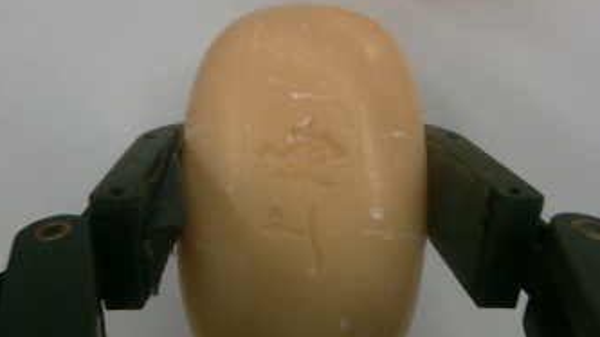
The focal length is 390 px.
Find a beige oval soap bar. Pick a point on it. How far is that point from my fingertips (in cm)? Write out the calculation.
Where the fingertips would meet: at (291, 146), depth ≈ 11.2 cm
Beige oval soap bar: at (305, 148), depth ≈ 7.9 cm
Forward = object depth − fingertip depth = 7.9 − 11.2 = -3.3 cm
Right of the fingertips ≈ 0.0 cm
Down from the fingertips ≈ -0.2 cm
Total distance = √(forward² + right² + down²) = √((-3.3)² + 0.0² + (-0.2)²) = 3.3 cm
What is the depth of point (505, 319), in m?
0.114
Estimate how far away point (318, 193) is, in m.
0.078
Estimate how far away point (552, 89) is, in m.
0.152
